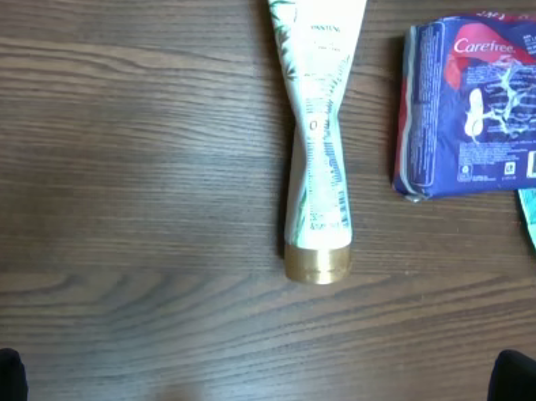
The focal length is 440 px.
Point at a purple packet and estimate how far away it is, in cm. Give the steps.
Pixel: (497, 65)
Opposite edges: (487, 190), (502, 14)
Size in pixels = √((502 − 487)² + (190 − 14)²) = 177 px
Physical size ≈ 11.6 cm
Depth = focal length × physical size ÷ size in pixels = 440 × 11.6 ÷ 177 = 28.8 cm
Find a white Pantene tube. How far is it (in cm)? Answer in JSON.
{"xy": [316, 0], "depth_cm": 28.6}
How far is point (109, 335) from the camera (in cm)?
33.1
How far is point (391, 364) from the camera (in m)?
0.374
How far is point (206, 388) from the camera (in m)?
0.348
